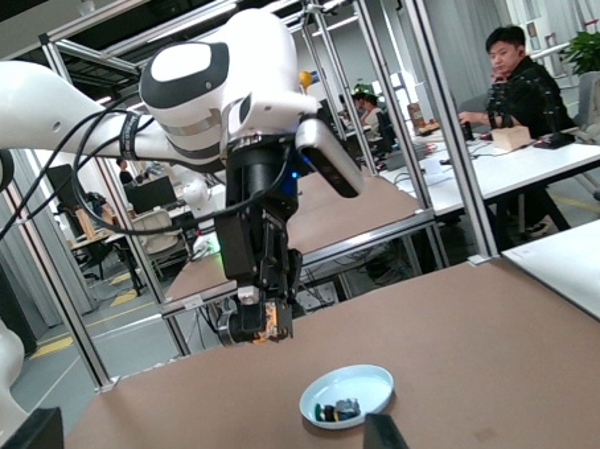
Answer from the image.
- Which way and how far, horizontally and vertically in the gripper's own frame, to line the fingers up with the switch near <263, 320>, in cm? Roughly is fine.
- The gripper should go 3 cm to the right and 6 cm down.
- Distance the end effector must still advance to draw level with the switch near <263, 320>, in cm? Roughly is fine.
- I'd say 33 cm.
